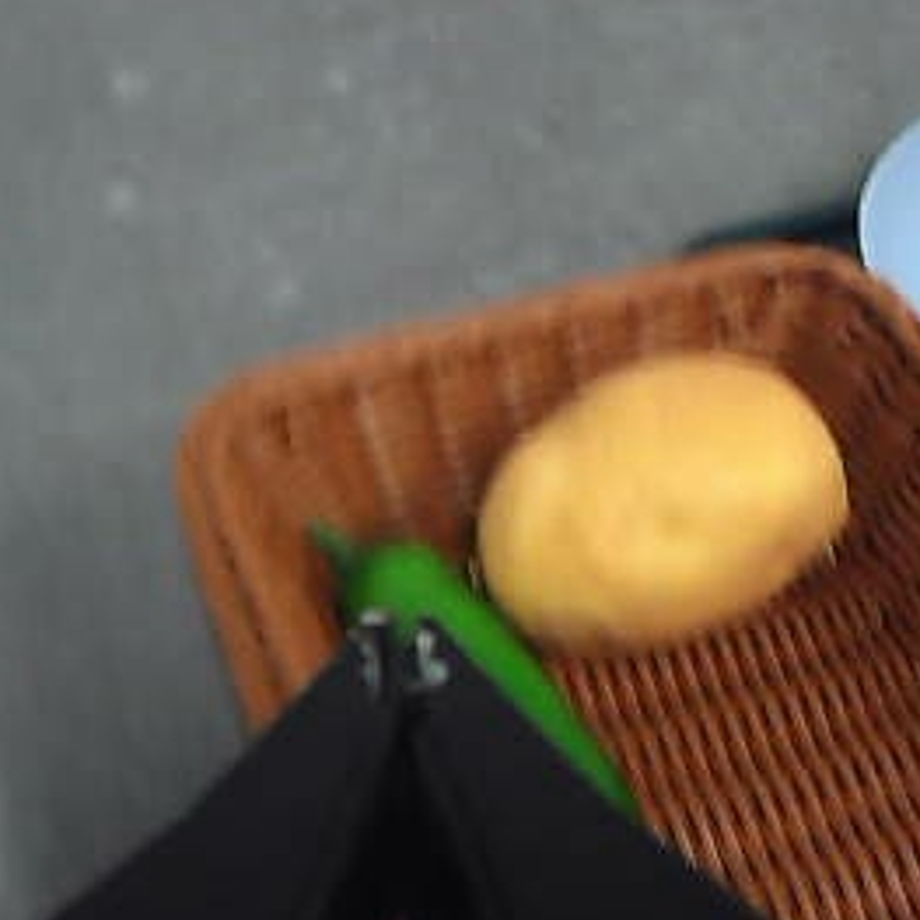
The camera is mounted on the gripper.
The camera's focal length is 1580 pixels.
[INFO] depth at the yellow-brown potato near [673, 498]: 36.3 cm
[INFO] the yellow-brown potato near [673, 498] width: 6.3 cm
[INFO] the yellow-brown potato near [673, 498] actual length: 8.9 cm
